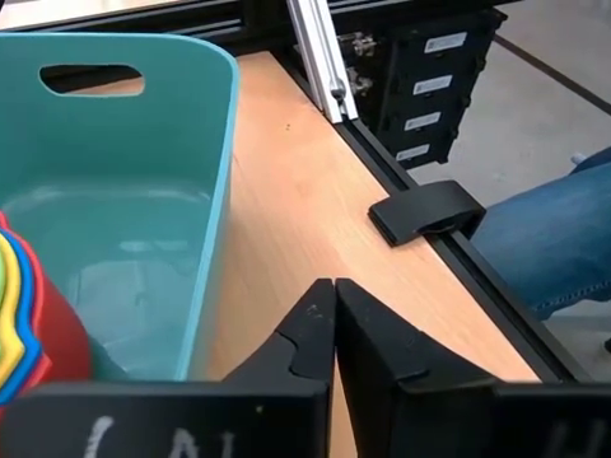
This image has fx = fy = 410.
> I want to know how far the spot at (x=505, y=78) is from the camera. In cm, please. Digits only.
178.8
> Could you figure out which of the spot at (x=10, y=303) and the spot at (x=556, y=42) is farther away?
spot at (x=556, y=42)
> what depth is the spot at (x=489, y=192) at
In cm, please. Digits only.
130.4
> I want to know how far the spot at (x=83, y=252) is from the camera. In cm, please. Digits only.
19.7
> Could you work out the distance between the spot at (x=31, y=167) and the spot at (x=505, y=78) in cm? Digits only.
196.9
> Please compute the straight-line distance between the spot at (x=10, y=303) and the spot at (x=556, y=42). In cm, please. Digits only.
249.8
> What's the range from the camera to the spot at (x=155, y=78) in cm? Digits only.
18.4
